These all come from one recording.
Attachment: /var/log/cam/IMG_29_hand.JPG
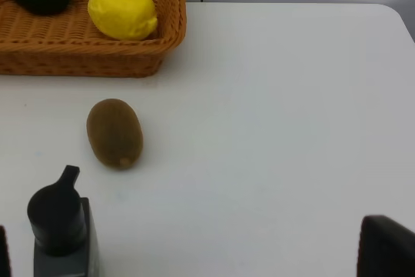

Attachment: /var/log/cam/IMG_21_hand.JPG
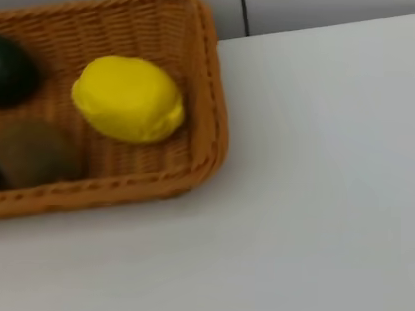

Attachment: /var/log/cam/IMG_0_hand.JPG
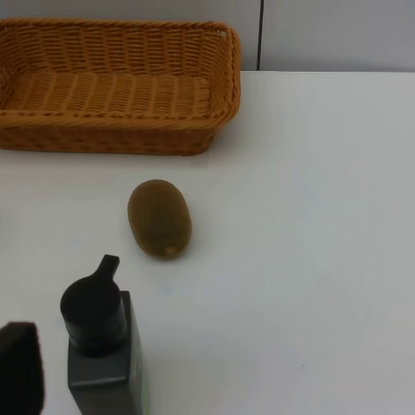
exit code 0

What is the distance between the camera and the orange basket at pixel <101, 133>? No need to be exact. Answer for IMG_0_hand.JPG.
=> 0.52 metres or so.
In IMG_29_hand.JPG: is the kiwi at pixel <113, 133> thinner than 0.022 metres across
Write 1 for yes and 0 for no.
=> 0
